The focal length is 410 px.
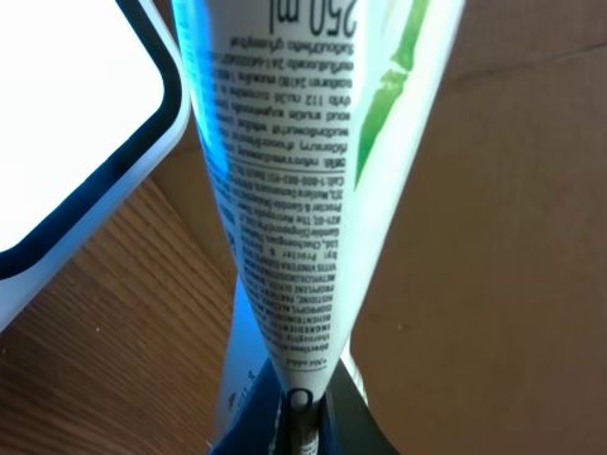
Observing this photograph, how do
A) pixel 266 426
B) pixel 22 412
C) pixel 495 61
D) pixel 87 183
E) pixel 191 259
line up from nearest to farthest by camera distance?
pixel 266 426
pixel 87 183
pixel 22 412
pixel 495 61
pixel 191 259

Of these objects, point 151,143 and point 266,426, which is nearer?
point 266,426

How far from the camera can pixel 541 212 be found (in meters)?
0.245

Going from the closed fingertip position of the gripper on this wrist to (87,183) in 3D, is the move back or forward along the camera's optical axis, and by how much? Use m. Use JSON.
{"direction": "forward", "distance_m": 0.018}

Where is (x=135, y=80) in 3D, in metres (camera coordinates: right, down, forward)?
(-0.050, -0.044, 0.122)

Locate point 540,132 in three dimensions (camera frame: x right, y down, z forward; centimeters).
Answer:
(12.2, -4.9, 20.9)

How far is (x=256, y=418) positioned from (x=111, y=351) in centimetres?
16.4

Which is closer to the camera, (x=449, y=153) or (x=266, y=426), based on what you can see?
(x=266, y=426)

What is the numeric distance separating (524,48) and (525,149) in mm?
55

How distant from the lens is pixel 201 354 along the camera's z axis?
263mm

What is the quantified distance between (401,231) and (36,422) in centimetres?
21.8

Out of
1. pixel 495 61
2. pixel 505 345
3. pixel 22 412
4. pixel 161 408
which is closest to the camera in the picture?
pixel 22 412

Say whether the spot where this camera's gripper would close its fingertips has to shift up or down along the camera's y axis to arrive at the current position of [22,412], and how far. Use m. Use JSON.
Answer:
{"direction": "down", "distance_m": 0.037}

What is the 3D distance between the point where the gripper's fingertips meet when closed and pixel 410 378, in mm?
343

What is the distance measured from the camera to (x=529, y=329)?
326 mm

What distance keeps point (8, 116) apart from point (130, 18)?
0.045m

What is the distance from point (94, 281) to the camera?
0.647 feet

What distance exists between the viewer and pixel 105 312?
0.658ft

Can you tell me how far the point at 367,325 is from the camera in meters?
0.354

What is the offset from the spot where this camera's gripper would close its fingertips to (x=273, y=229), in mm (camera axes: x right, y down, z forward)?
(-4, -34, -38)

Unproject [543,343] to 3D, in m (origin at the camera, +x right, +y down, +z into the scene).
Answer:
(0.196, 0.095, 0.334)

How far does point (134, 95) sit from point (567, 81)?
0.619ft

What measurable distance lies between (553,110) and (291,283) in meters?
0.199

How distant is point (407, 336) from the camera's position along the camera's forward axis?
14.00 inches

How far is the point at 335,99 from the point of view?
0.156 feet

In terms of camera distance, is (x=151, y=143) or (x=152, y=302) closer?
(x=151, y=143)

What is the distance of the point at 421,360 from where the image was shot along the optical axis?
37.7 centimetres
